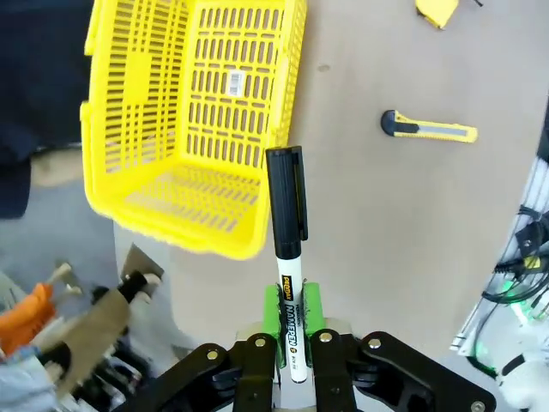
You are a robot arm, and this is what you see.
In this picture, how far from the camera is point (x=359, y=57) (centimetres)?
It's about 39.4 cm away.
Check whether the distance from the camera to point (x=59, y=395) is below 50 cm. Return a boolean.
False
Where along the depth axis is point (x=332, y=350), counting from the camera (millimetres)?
Around 95 mm.
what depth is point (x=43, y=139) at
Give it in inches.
It's roughly 16.3 in from the lens.
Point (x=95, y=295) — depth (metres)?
Around 2.249 m.
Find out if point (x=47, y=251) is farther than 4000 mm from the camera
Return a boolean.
False
